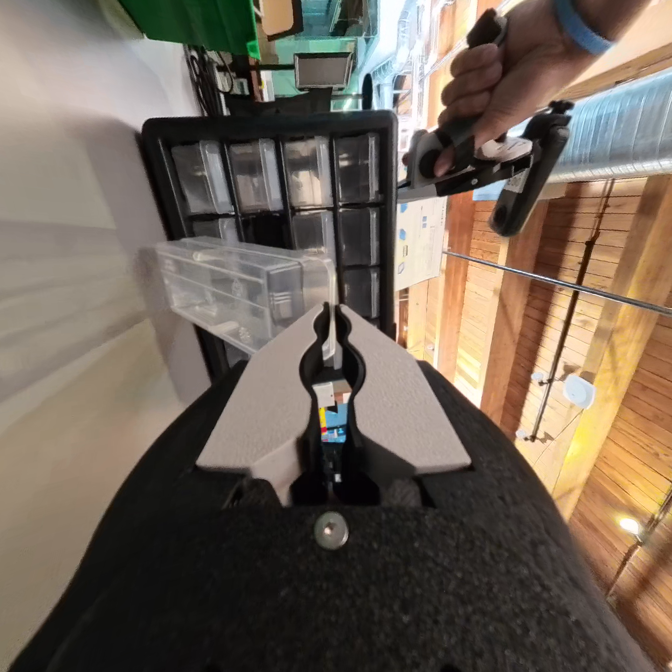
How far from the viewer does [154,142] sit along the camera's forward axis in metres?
0.22

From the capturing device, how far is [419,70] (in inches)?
163.16

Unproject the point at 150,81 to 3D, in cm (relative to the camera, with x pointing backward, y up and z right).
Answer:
(-26.4, 23.8, -17.3)

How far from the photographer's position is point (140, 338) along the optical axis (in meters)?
0.19

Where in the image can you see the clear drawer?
(232, 291)

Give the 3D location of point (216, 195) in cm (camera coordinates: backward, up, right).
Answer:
(-24.4, 12.1, -10.3)

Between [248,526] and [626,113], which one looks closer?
[248,526]

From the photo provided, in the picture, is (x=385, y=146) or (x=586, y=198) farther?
(x=586, y=198)

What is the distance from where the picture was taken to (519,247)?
122.57 inches

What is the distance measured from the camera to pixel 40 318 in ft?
0.39

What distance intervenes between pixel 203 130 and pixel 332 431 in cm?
364.4

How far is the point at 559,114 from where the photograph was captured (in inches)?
10.96

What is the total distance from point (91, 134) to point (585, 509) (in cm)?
445.9

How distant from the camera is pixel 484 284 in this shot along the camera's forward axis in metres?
4.13

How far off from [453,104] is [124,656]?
38.3cm

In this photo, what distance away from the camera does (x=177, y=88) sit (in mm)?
342

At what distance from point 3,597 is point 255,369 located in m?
0.11

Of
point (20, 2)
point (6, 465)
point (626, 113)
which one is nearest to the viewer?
point (6, 465)
